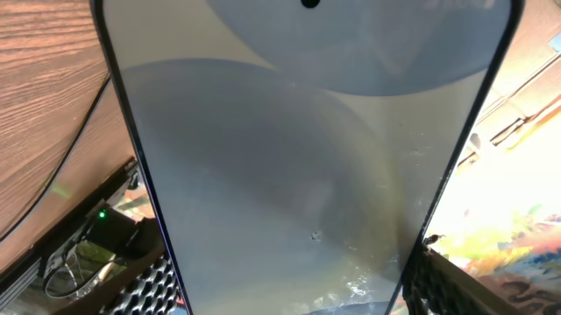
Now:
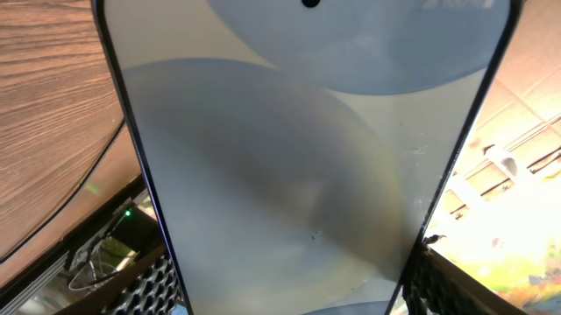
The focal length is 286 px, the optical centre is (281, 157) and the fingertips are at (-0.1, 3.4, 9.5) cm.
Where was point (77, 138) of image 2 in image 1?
[35, 139]
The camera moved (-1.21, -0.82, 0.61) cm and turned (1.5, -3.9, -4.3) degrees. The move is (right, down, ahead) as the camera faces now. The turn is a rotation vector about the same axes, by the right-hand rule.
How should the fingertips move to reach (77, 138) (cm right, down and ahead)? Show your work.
Same point in image 1: (35, 139)
Lens distortion: small
Without the rotation = (35, 139) rotated by (-1.5, 3.9, 4.3) degrees = (69, 131)
Shift in x = 69 - 77 = -8 px, too small to triangulate
Estimated depth ≈ 27.0 cm
Right of the camera ≈ -19.5 cm
Down from the camera ≈ -1.8 cm
Offset = (right, down, depth) - fingertips = (-19.5, -1.8, 27.0) - (-0.1, 3.4, 9.5) = (-19.4, -5.2, 17.5) cm
Is that point where the fingertips would close? no
